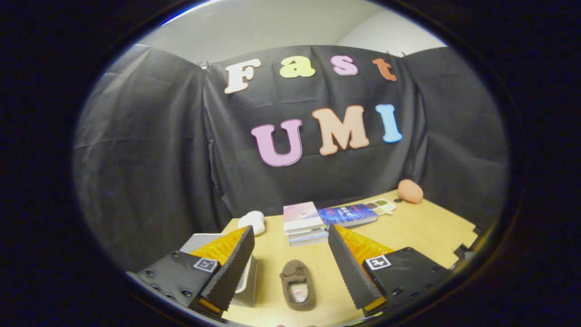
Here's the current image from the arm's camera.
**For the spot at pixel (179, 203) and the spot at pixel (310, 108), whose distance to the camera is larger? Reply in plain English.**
Of the pair the spot at pixel (179, 203) and the spot at pixel (310, 108), the one farther out is the spot at pixel (310, 108).

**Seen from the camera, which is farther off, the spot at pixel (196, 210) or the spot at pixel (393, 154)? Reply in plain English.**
For the spot at pixel (196, 210) versus the spot at pixel (393, 154), the deeper object is the spot at pixel (393, 154).

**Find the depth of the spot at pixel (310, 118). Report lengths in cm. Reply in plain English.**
The spot at pixel (310, 118) is at a depth of 87.4 cm.

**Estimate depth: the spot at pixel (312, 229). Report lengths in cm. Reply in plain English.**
The spot at pixel (312, 229) sits 54.0 cm from the camera.

